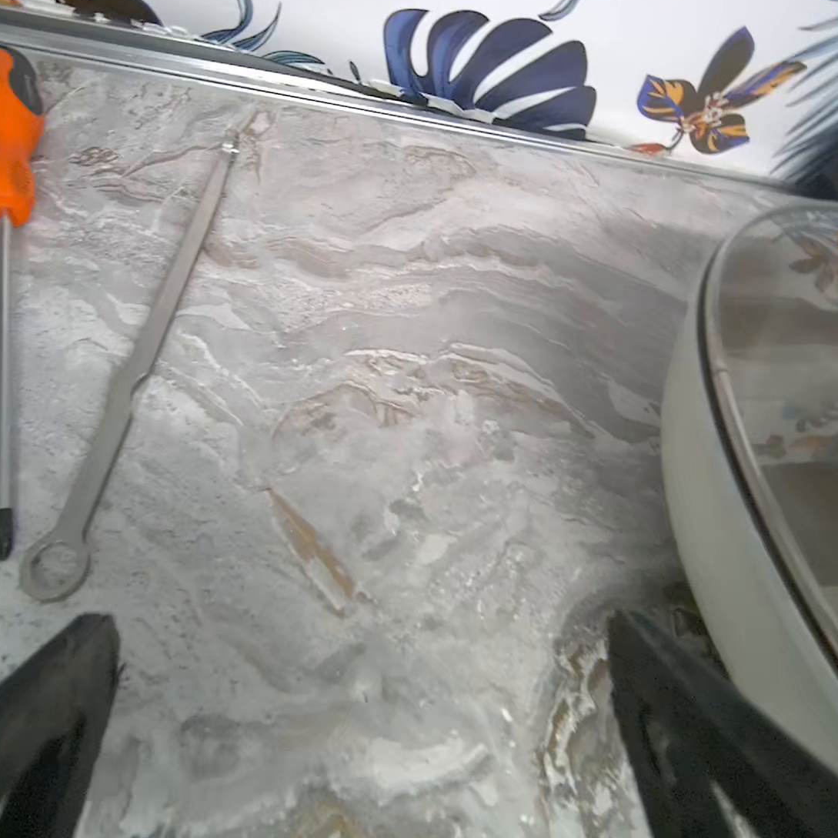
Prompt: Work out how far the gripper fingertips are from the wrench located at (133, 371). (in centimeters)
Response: I'd put it at 16cm.

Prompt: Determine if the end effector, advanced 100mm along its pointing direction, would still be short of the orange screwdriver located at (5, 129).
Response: yes

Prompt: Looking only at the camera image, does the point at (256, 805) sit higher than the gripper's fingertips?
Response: No.

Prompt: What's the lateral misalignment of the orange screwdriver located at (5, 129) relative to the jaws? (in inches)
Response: 7in to the left, roughly.

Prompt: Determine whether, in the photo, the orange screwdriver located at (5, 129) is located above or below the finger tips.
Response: In the photo, the orange screwdriver located at (5, 129) is above the finger tips.

